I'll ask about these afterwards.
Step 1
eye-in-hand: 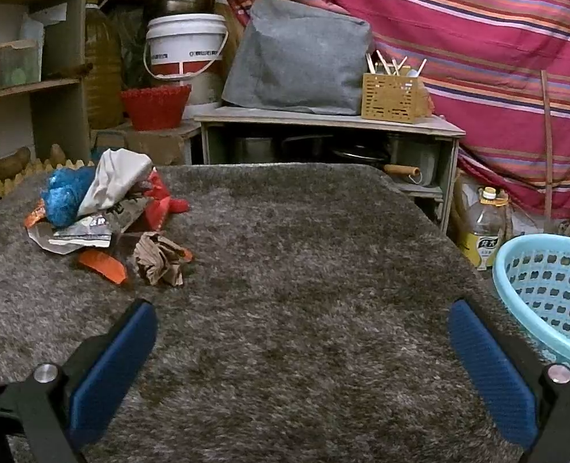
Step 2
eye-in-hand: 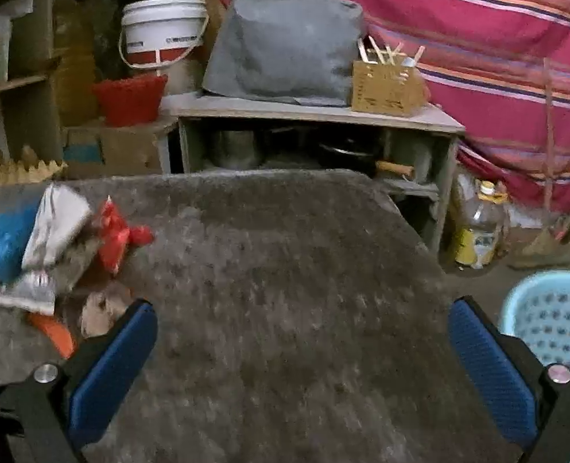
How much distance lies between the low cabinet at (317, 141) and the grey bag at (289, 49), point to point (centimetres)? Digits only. 27.4
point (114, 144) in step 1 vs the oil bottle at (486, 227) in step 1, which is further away oil bottle at (486, 227) in step 1
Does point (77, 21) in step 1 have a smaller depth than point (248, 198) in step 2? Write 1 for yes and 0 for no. 0
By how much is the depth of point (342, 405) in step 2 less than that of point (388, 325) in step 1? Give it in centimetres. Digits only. 4.4
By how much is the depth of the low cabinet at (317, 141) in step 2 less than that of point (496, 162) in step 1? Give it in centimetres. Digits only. 26.2
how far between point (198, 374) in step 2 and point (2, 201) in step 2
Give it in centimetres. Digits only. 53.8
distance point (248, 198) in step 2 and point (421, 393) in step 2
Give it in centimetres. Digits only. 37.0
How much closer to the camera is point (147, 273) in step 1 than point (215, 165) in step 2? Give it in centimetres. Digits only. 75.2
